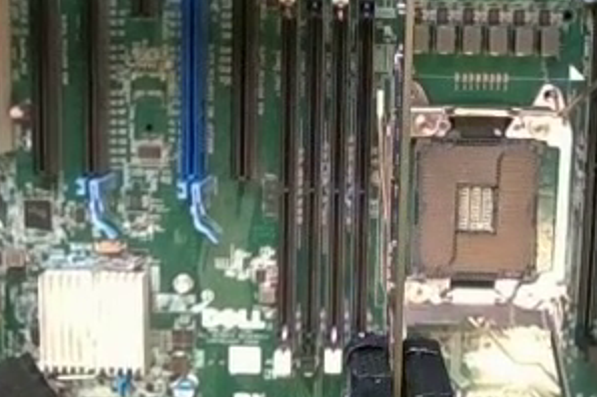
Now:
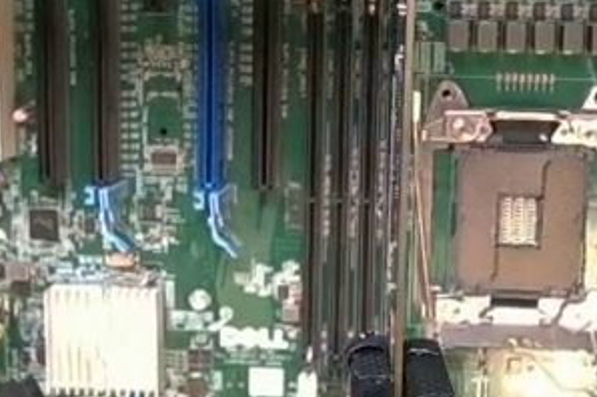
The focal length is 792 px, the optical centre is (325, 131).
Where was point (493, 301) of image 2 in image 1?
[453, 283]
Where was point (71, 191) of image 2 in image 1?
[63, 183]
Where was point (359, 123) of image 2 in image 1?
[330, 119]
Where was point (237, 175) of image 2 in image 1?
[217, 167]
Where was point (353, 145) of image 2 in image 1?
[324, 139]
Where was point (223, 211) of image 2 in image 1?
[204, 200]
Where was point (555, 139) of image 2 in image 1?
[509, 133]
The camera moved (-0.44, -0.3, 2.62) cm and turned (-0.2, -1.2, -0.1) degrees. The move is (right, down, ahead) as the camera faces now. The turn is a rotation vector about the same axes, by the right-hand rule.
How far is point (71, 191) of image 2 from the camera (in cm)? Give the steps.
Match in image 1: (63, 183)
Lens distortion: small
Corrected for the turn = (63, 183) rotated by (0.2, 1.2, 0.1) degrees = (81, 179)
Parallax in y = 179 − 191 = -12 px
Pixels from centre = 179 − 131 = 48 px
Depth = (focal length × move down − pixels from centre × move ahead) / parallax = (792 × (-0.3) − 48 × 2.62) / (-12) = (-237.6 − 125.76) / (-12) = -363.36 / (-12) = 30.3 cm
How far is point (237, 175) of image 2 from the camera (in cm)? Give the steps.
Match in image 1: (217, 167)
Lens distortion: small
Corrected for the turn = (217, 167) rotated by (0.2, 1.2, 0.1) degrees = (234, 164)
Parallax in y = 164 − 175 = -11 px
Pixels from centre = 164 − 131 = 33 px
Depth = (focal length × move down − pixels from centre × move ahead) / parallax = (792 × (-0.3) − 33 × 2.62) / (-11) = (-237.6 − 86.46) / (-11) = -324.06 / (-11) = 29.5 cm
